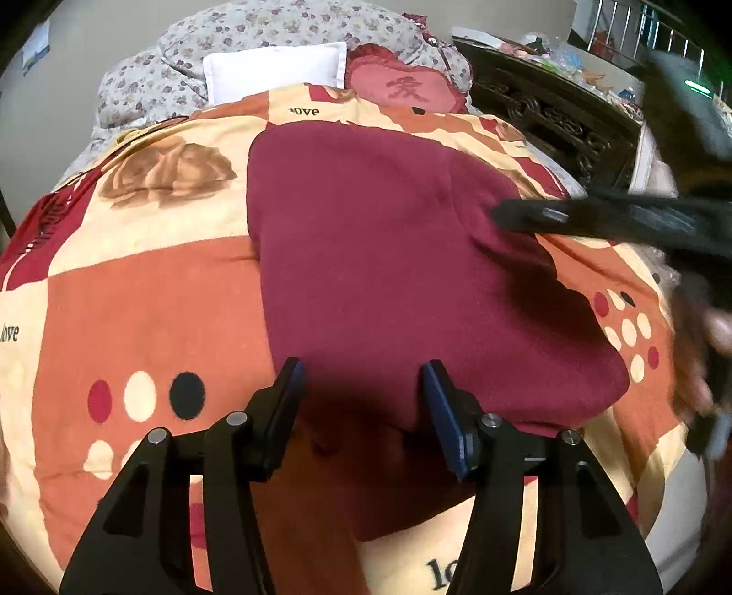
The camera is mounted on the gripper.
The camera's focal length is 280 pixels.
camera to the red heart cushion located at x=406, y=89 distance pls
The camera is 26.2in from the red heart cushion located at x=406, y=89.
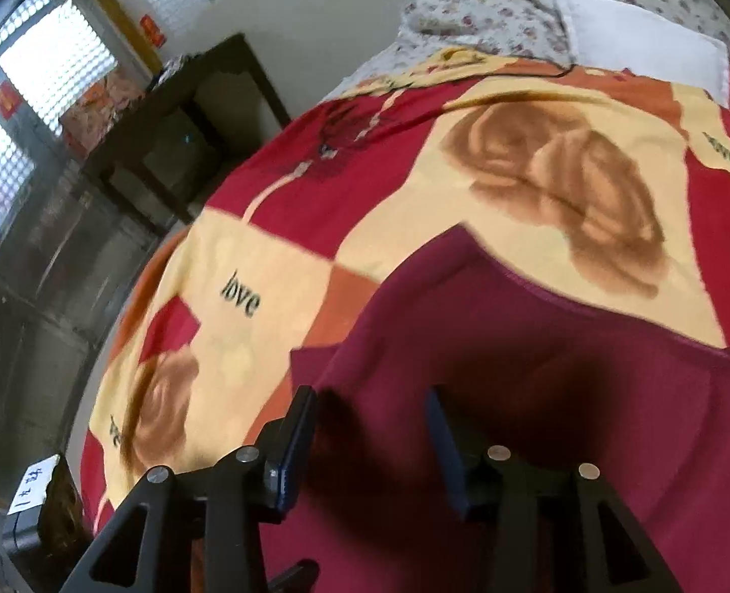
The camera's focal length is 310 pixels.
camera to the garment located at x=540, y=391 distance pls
The camera is 4.3in from the garment located at x=540, y=391.
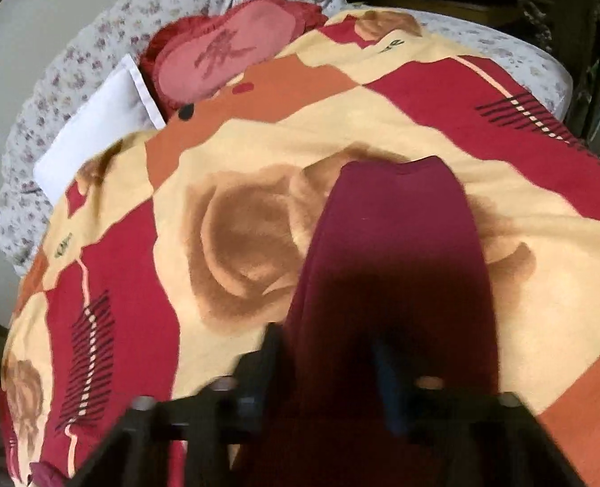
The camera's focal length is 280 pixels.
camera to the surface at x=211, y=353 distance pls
The camera is 5.7in from the surface at x=211, y=353.
